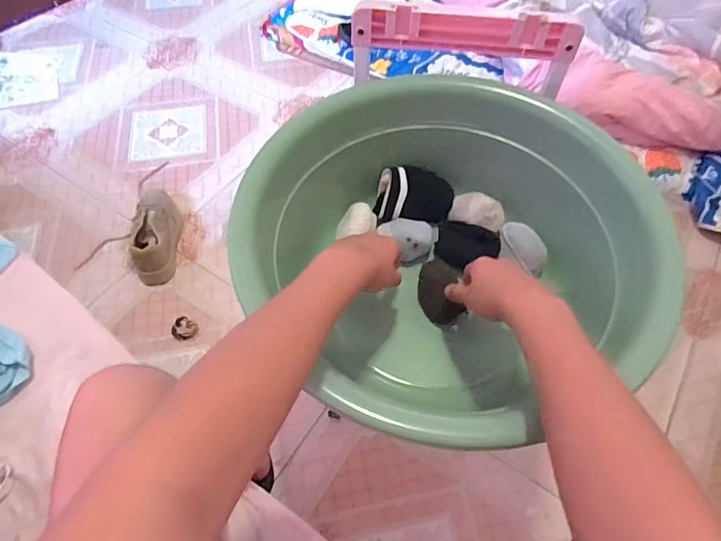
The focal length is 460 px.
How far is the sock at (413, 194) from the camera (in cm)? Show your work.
Edge pixels: (377, 194), (454, 194)
Physical size parallel to the image plane ≈ 11.0 cm
Size in pixels = 454 − 377 = 77 px
Depth = focal length × physical size / size in pixels = 460 × 11.0 / 77 = 65.7 cm
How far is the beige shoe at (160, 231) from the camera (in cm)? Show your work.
Edge pixels: (164, 190), (145, 285)
Physical size parallel to the image plane ≈ 23.8 cm
Size in pixels = √((164 − 145)² + (285 − 190)²) = 97 px
Depth = focal length × physical size / size in pixels = 460 × 23.8 / 97 = 112.9 cm
